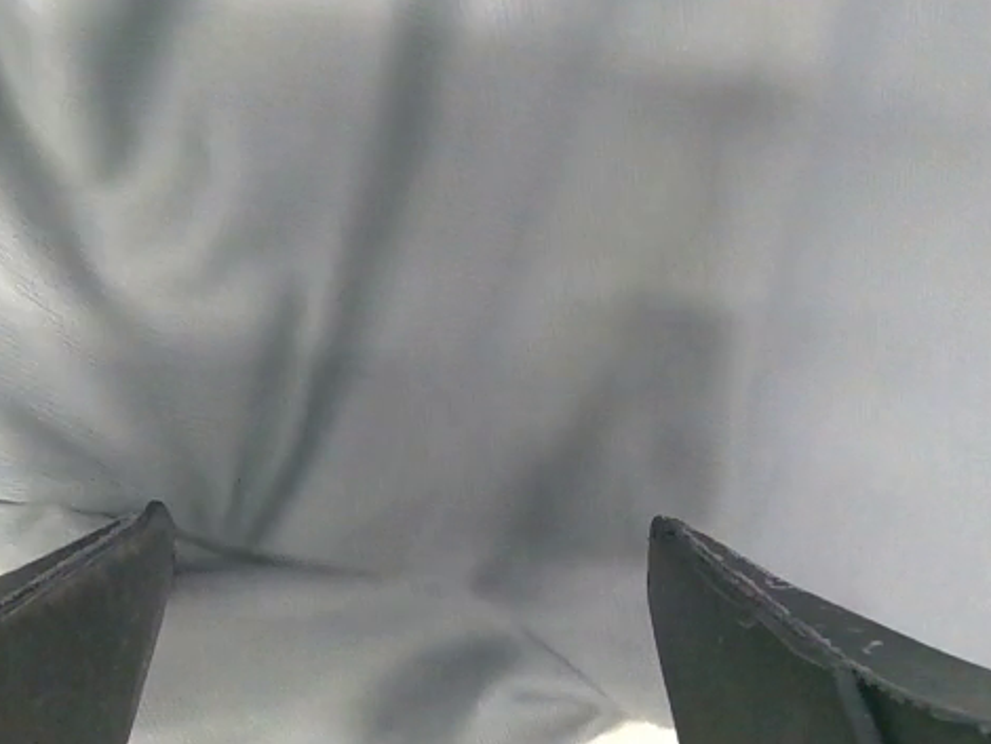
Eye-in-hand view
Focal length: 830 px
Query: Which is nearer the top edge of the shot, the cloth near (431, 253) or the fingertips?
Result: The cloth near (431, 253) is closer to the top edge than the fingertips.
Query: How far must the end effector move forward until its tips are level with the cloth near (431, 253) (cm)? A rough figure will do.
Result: The forward distance from the fingertips along the gripper's axis to the cloth near (431, 253) is 5 centimeters.
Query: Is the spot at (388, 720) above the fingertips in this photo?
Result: No.
